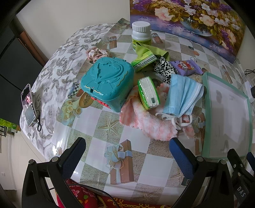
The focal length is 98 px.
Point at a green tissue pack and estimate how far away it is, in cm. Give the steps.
Location: (148, 93)
Edge pixels: (142, 77), (152, 108)
Size in pixels = sqrt((152 - 142)^2 + (108 - 77)^2) = 33 px
Real size ≈ 4.9 cm
Depth = focal length * real size / size in pixels = 98 * 4.9 / 33 = 14.6 cm
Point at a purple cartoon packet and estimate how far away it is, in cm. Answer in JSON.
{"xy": [188, 66], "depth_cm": 21.4}
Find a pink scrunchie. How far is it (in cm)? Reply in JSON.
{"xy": [97, 53], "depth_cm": 26.0}
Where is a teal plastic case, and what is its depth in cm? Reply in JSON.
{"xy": [106, 81], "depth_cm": 14.5}
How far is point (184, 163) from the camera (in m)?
0.066
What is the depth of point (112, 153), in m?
0.191
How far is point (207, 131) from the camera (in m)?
0.168
